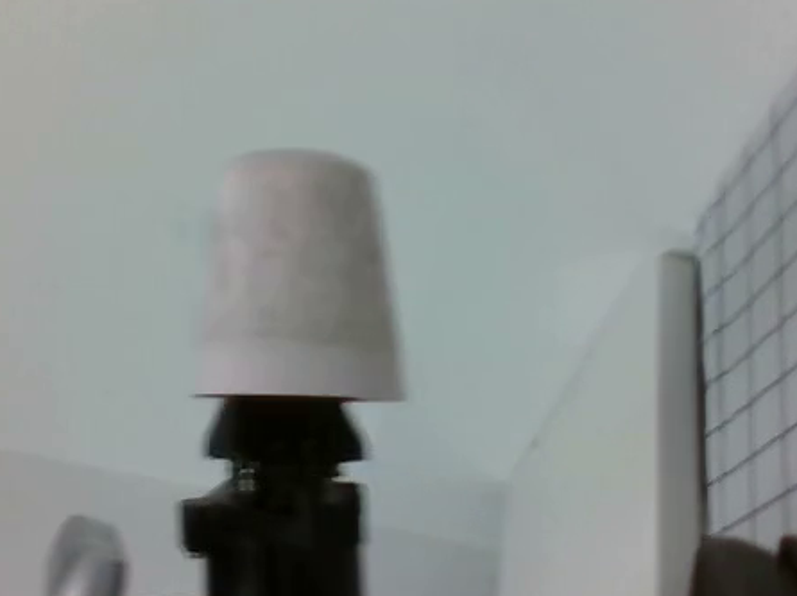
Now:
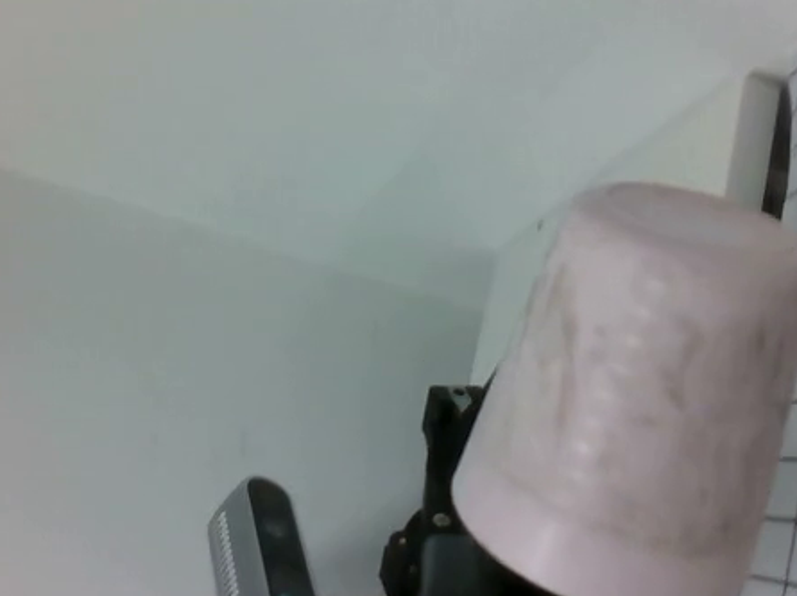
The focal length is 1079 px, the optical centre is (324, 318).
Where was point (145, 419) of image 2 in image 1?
out of view
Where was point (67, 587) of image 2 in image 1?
out of view
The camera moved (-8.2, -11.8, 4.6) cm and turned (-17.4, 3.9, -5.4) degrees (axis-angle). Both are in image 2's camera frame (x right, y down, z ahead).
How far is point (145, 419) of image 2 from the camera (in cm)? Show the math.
Same point in image 1: out of view, so can't triangulate
Estimated depth: about 142.6 cm
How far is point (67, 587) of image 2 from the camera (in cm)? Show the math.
Same point in image 1: out of view, so can't triangulate
Estimated depth: about 137.5 cm
